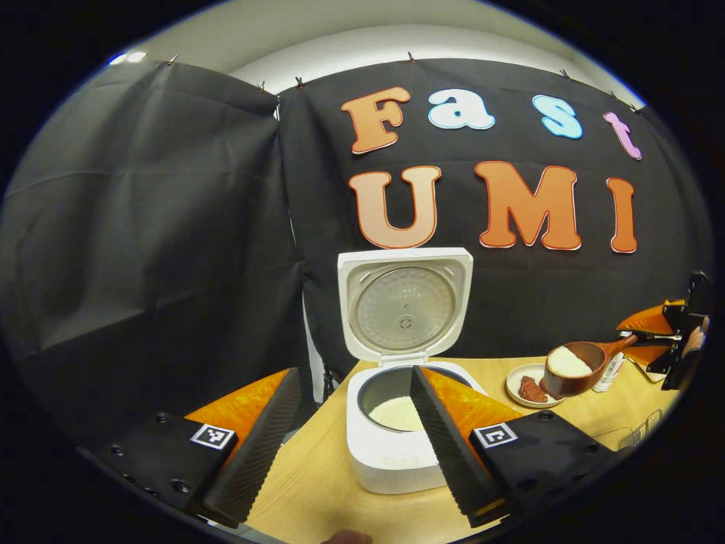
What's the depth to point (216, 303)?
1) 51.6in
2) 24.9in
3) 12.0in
2)

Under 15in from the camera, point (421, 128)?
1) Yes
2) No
2)

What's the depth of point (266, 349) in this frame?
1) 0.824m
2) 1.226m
1)

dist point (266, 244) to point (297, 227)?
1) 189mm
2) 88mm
1)

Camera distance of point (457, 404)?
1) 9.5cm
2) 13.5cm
1)

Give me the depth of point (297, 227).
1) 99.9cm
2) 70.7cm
1)

